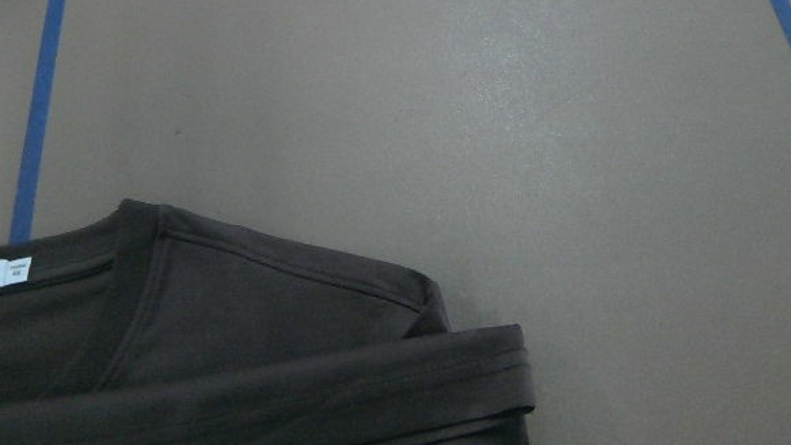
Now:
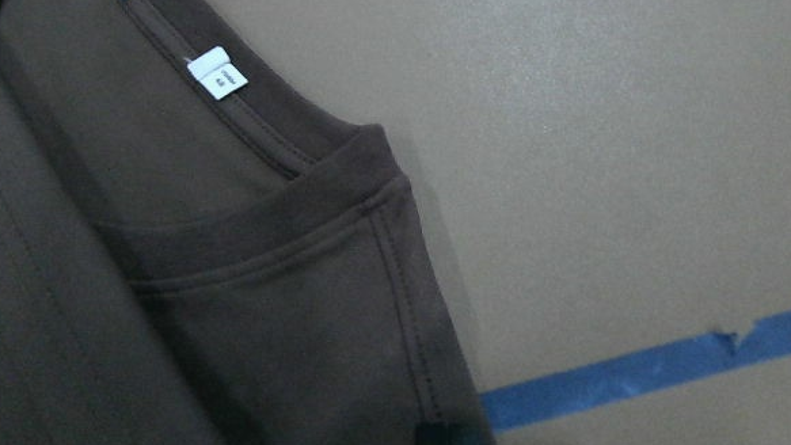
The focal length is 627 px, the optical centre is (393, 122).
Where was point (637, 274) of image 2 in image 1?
out of view
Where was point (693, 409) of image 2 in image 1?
out of view
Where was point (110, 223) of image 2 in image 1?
out of view
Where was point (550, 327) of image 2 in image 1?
out of view
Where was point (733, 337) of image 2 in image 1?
out of view
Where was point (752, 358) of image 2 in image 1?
out of view
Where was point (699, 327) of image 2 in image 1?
out of view
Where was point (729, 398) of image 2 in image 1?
out of view
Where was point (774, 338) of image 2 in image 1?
out of view
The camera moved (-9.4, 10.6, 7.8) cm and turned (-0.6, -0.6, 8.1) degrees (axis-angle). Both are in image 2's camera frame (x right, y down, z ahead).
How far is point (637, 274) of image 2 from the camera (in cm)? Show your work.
Same point in image 1: out of view, so can't triangulate
Estimated depth ≈ 17.2 cm
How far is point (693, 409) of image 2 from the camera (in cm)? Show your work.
Same point in image 1: out of view, so can't triangulate
Estimated depth ≈ 15.6 cm
